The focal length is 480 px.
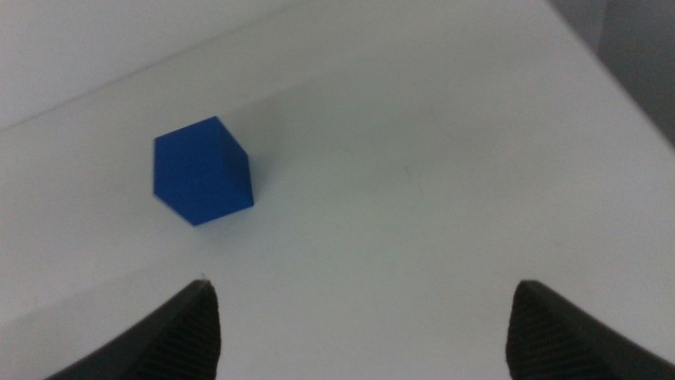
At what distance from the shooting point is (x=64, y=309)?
0.38 m

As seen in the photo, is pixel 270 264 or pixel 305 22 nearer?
pixel 270 264

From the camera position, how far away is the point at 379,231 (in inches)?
12.92

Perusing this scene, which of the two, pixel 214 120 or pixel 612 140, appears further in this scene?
pixel 214 120

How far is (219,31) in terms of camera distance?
1.626 feet

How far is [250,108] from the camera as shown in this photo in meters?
0.42

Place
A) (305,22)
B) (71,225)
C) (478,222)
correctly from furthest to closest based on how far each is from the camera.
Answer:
(305,22)
(71,225)
(478,222)

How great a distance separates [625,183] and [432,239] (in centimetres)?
12.3

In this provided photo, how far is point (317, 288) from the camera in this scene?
320mm

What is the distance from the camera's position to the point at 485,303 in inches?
11.25

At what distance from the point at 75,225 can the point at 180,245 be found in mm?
121

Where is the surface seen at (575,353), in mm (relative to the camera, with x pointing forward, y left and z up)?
(89, -44, -30)

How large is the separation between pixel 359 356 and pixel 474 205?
0.400 feet

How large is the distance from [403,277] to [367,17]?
254 millimetres

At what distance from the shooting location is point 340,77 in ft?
1.35

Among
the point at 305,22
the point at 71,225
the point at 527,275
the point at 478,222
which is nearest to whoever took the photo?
the point at 527,275

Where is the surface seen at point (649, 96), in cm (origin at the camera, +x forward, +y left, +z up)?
(56.5, -36.6, 11.0)

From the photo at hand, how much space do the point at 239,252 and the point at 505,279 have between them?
0.602ft

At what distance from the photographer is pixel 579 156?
0.31 meters

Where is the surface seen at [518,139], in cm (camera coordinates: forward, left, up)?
(33.2, -12.6, 3.5)

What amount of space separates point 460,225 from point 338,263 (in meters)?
0.09

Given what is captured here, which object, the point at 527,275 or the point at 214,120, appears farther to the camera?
the point at 214,120

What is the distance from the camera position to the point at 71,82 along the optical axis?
504 mm
